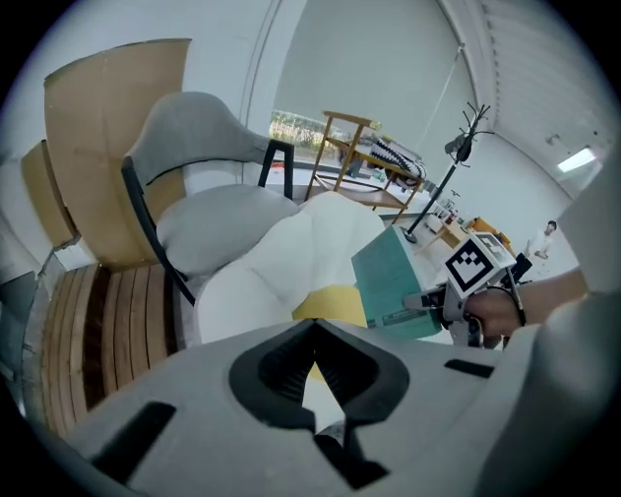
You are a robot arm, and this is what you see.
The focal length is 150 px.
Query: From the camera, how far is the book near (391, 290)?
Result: ~305 millimetres
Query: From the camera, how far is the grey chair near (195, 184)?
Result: ~543 millimetres
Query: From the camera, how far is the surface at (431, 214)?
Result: ~2293 millimetres
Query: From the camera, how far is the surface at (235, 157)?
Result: ~516 millimetres
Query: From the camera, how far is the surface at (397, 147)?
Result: ~592 millimetres
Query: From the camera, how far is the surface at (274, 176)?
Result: ~788 millimetres
